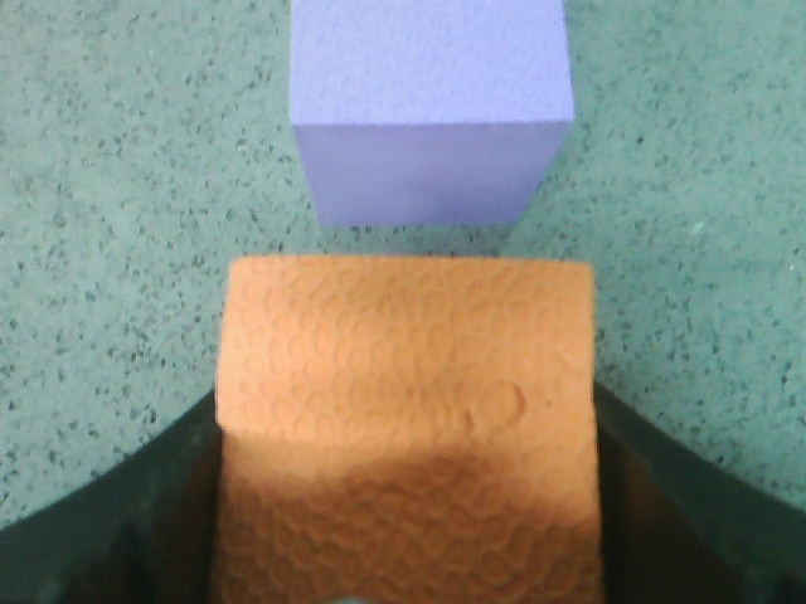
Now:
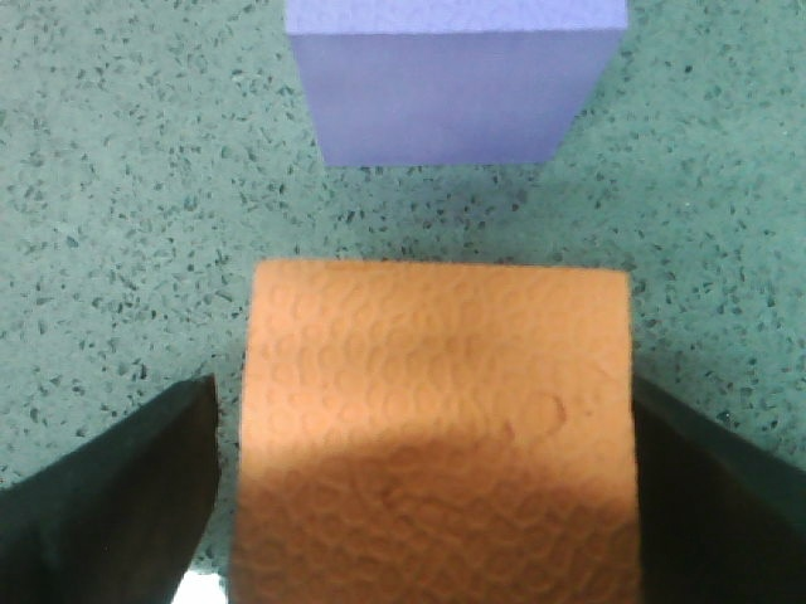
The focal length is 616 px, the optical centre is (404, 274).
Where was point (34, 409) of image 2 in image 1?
[52, 452]
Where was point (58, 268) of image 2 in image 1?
[77, 321]
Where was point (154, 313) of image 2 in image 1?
[163, 362]
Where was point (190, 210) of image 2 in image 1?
[198, 267]
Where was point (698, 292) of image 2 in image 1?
[651, 340]
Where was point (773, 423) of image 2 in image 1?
[720, 458]
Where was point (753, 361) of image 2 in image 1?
[701, 402]
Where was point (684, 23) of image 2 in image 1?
[636, 99]
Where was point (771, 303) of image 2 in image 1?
[716, 350]
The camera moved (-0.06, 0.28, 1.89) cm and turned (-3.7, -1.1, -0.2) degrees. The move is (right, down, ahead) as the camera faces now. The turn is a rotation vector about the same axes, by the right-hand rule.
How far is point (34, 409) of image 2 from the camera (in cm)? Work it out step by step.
Same point in image 1: (52, 452)
Lens distortion: small
Without the rotation = (52, 452) rotated by (3.7, 1.1, 0.2) degrees = (72, 407)
Shift in x = 72 - 34 = 38 px
Pixels from centre = 72 - 404 = -332 px
Depth = (focal length * move right - pixels from centre * move ahead) / shift = (616 * (-0.06) - (-332) * 1.89) / 38 = (-36.96 - (-627.48)) / 38 = 590.52 / 38 = 15.5 cm
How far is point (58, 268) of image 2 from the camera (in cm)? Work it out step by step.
Same point in image 1: (77, 321)
Lens distortion: small
Without the rotation = (77, 321) rotated by (3.7, 1.1, 0.2) degrees = (93, 280)
Shift in x = 93 - 58 = 35 px
Pixels from centre = 93 - 404 = -311 px
Depth = (focal length * move right - pixels from centre * move ahead) / shift = (616 * (-0.06) - (-311) * 1.89) / 35 = (-36.96 - (-587.79)) / 35 = 550.83 / 35 = 15.7 cm
